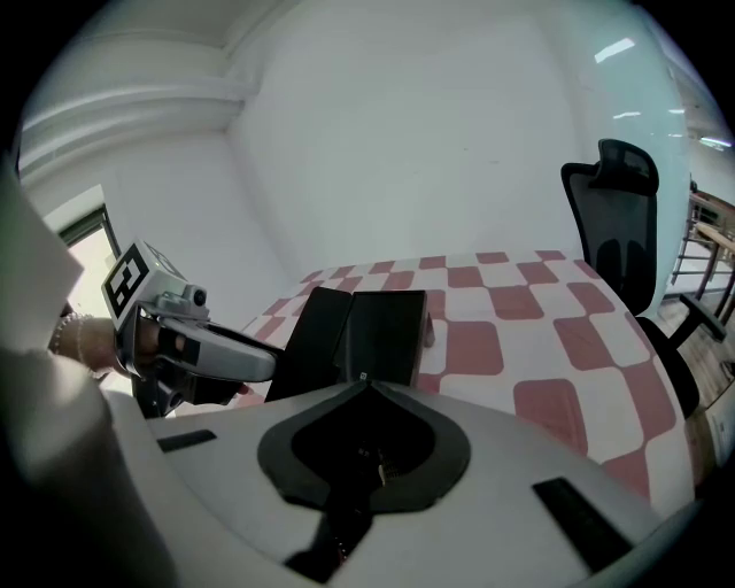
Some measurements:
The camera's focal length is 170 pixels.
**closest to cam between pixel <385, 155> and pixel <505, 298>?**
Pixel <505, 298>

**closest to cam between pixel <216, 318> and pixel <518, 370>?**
Pixel <518, 370>

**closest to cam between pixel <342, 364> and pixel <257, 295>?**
Pixel <342, 364>

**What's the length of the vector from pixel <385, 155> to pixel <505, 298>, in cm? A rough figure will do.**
About 91 cm

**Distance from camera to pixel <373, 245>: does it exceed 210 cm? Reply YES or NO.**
NO

